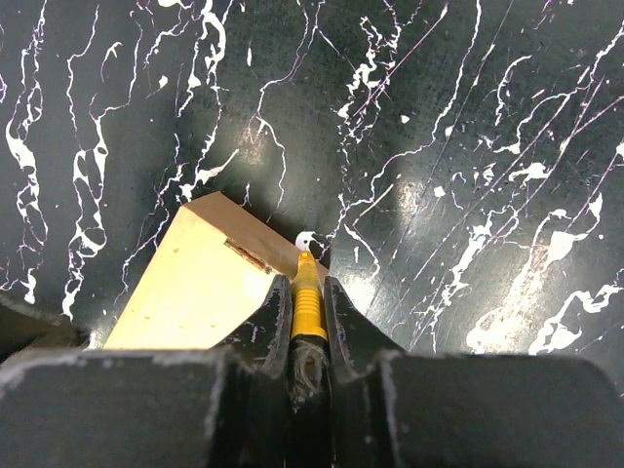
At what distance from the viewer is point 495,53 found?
213mm

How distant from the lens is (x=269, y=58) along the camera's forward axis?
0.232 meters

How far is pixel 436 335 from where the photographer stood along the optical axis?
255 millimetres

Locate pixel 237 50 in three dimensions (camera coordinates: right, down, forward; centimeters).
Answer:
(-4.8, -11.6, 23.3)

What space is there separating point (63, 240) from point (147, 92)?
0.129 m

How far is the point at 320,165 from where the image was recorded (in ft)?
0.793

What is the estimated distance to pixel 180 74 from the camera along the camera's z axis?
9.51 inches

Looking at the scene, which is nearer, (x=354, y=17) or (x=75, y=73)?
(x=354, y=17)

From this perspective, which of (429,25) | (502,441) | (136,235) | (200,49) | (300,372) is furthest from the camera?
(136,235)

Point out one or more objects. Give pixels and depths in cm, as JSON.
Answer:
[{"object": "yellow ribbed cutter", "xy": [307, 302], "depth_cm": 11.9}, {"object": "box", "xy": [195, 282], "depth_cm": 21.4}]

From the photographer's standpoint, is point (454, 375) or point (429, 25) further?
point (429, 25)

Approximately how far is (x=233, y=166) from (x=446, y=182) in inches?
5.32

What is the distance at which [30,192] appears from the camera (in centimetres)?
27.6

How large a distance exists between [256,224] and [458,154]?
13.1cm

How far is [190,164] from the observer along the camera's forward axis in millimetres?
254

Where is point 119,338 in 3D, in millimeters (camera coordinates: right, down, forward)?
(-120, 61, 231)

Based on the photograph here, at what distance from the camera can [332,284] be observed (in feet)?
0.433

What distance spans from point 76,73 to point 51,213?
10.1cm
